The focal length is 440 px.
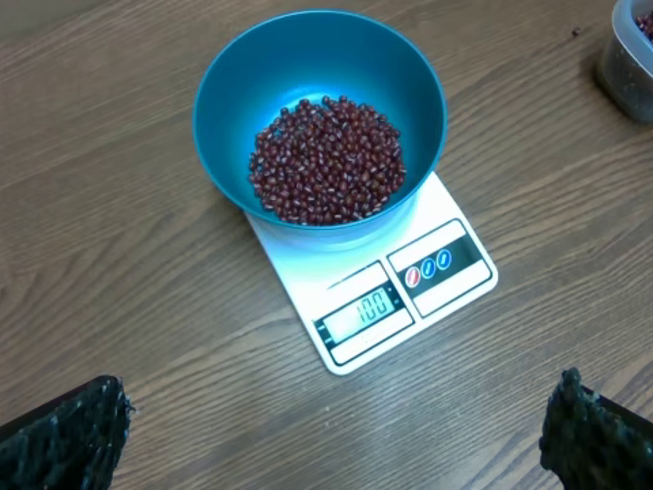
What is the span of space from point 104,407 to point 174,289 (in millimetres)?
285

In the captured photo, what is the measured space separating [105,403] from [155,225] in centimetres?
31.3

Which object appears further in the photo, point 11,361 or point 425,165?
point 11,361

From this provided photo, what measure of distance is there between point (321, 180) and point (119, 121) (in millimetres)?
217

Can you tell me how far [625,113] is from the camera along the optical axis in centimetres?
40.2

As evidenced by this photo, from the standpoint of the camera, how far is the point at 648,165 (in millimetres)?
385

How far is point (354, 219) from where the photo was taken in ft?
1.055

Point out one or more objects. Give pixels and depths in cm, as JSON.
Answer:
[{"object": "scale", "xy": [452, 259], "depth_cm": 34.4}, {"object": "bowl", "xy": [212, 94], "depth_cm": 30.9}]

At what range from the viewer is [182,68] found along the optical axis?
0.433 m

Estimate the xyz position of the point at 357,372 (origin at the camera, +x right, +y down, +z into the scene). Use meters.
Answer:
(0.024, 0.097, 0.338)

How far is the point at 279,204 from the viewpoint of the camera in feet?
1.082

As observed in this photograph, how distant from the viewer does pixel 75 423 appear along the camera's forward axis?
80 mm

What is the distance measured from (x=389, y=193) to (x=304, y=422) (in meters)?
0.181

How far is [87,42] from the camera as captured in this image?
447mm

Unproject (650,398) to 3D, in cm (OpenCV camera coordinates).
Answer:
(24.8, 11.7, 32.4)

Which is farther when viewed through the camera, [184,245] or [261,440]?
[184,245]

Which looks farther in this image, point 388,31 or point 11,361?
point 11,361

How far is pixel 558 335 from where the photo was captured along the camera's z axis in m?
0.341
